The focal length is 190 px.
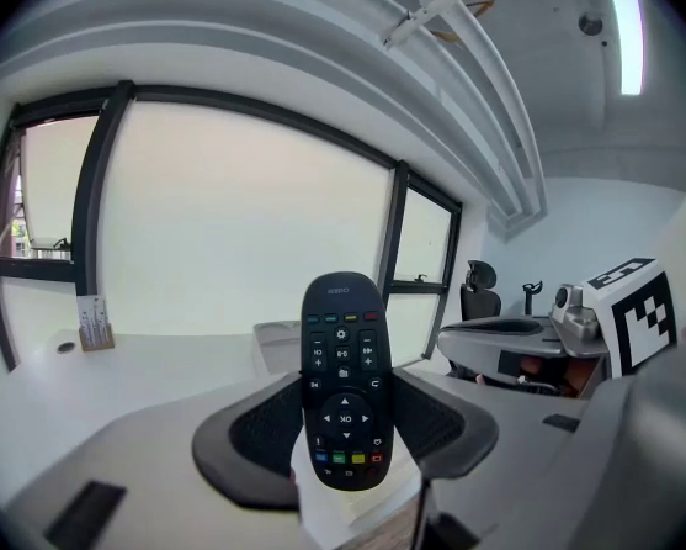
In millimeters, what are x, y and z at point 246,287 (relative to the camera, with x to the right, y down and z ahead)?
(-492, 64, 893)

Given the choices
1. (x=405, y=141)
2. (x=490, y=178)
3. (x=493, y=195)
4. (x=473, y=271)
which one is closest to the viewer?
(x=405, y=141)

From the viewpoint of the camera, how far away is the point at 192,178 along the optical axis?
2.190 ft

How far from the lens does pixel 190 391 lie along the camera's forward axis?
28.1 centimetres

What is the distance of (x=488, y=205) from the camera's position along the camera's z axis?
4.717ft

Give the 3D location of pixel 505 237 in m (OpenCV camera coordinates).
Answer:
(2.177, -0.525, 2.009)

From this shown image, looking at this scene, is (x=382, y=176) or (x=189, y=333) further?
(x=382, y=176)

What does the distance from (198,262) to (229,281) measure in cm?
17.5

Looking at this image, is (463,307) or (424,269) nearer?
(463,307)

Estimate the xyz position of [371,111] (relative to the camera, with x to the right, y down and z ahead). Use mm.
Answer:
(131, -777, 721)

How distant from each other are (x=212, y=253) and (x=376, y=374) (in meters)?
0.947

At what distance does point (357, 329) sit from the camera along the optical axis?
0.103 m

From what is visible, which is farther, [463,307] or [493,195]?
[493,195]

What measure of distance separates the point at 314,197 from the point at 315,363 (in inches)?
40.42

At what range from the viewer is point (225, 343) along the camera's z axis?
1.591 ft

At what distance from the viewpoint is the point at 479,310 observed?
44.02 inches

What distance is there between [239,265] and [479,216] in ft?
6.449

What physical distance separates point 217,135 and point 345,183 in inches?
29.09

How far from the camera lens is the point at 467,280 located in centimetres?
119.6

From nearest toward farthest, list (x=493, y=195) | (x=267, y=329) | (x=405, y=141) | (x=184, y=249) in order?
(x=267, y=329)
(x=184, y=249)
(x=405, y=141)
(x=493, y=195)

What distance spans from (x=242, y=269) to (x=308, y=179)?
1.949ft

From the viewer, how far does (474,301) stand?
117.5cm

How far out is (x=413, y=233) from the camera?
141.7 centimetres
